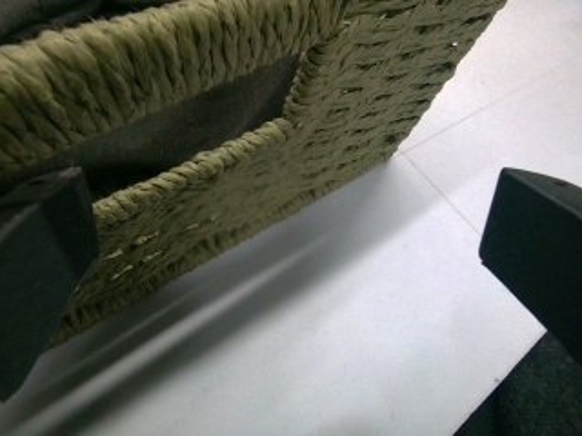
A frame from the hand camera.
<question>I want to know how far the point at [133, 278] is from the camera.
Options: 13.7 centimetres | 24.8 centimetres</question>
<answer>13.7 centimetres</answer>
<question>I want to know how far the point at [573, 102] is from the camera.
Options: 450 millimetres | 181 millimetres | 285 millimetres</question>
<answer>285 millimetres</answer>
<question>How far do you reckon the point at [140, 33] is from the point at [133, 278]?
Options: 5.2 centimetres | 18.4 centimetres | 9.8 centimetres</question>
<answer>9.8 centimetres</answer>
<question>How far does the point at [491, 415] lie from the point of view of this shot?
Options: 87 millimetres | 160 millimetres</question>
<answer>160 millimetres</answer>
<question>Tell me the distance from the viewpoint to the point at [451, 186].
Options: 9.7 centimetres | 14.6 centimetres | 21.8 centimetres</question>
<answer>21.8 centimetres</answer>
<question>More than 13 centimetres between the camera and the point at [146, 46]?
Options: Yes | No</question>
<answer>No</answer>
